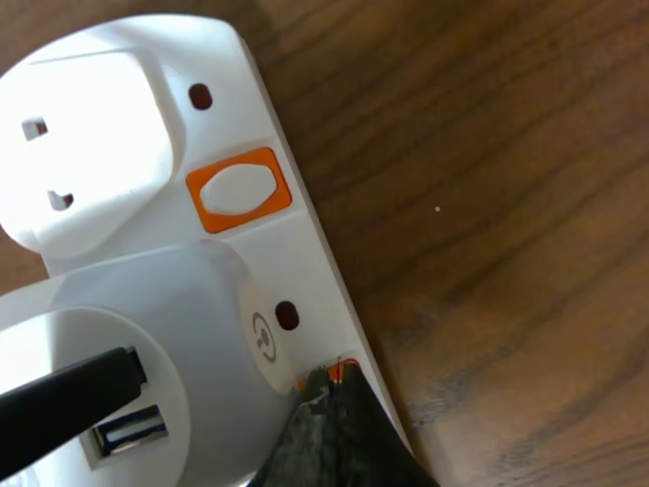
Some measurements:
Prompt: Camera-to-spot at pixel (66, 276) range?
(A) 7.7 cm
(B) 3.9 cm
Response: (A) 7.7 cm

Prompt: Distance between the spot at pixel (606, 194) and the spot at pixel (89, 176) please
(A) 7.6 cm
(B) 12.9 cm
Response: (B) 12.9 cm

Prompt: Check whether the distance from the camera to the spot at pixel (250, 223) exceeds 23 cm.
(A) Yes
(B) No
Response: (B) No

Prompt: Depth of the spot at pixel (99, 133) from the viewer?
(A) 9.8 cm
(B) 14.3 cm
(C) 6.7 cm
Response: (A) 9.8 cm

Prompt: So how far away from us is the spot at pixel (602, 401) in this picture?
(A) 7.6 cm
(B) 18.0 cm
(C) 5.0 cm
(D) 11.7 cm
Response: (D) 11.7 cm

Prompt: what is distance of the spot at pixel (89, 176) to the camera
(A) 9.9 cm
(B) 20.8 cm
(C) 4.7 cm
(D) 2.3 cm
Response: (A) 9.9 cm

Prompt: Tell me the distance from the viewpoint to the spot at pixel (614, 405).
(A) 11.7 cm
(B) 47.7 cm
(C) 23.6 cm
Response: (A) 11.7 cm

